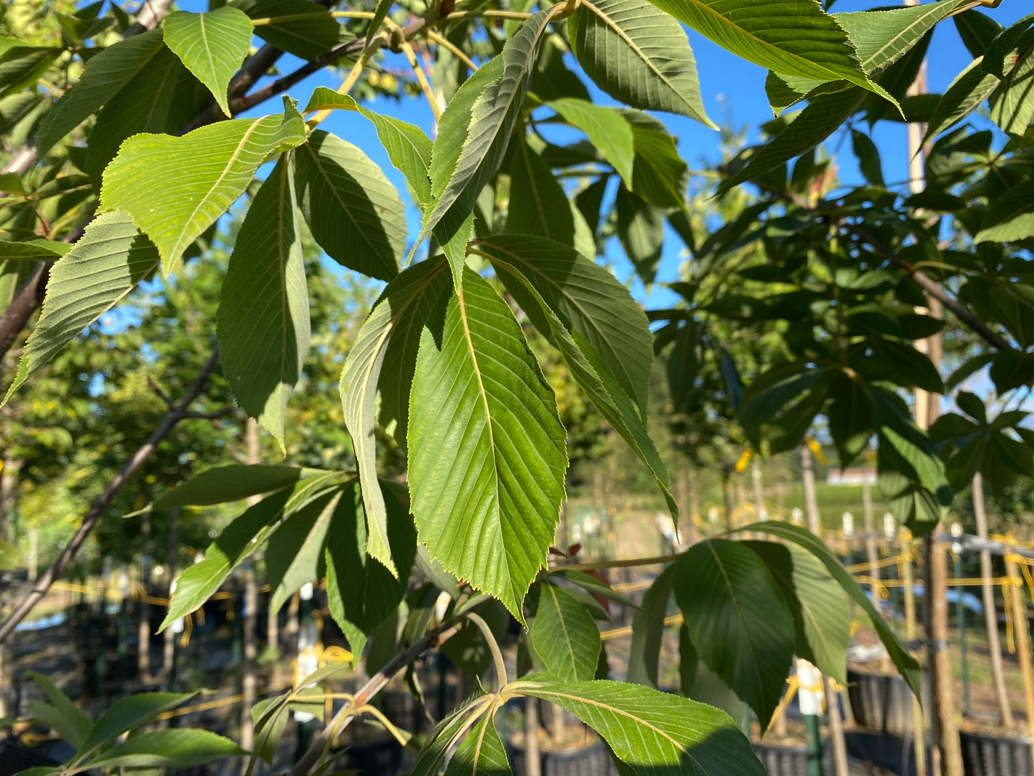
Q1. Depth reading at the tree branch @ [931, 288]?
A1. around 31.4 in

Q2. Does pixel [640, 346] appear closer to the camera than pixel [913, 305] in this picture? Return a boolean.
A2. true

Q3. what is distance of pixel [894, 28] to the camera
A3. around 19.5 in

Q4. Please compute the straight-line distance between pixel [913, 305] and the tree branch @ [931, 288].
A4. around 2.0 in

